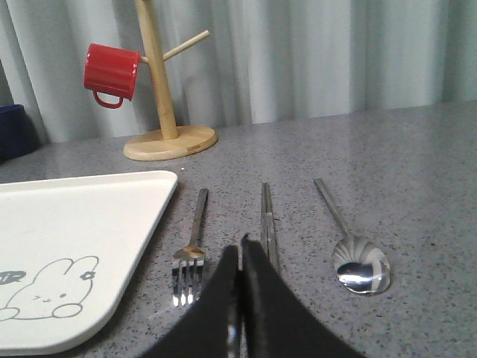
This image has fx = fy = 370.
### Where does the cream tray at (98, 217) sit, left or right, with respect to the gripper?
Left

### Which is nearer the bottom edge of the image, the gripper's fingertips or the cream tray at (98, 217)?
The gripper's fingertips

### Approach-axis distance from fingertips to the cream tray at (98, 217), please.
Around 24.2 cm

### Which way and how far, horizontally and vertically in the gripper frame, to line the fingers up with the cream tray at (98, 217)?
Left 14.8 cm, then down 10.9 cm

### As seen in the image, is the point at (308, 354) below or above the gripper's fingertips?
Below

